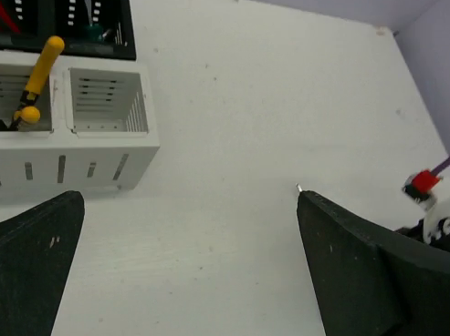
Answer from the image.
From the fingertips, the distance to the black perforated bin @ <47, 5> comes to 13.2 inches.
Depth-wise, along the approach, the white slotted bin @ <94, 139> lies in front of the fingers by 5.6 inches.
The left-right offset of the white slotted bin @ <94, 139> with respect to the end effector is 3.8 inches to the left.
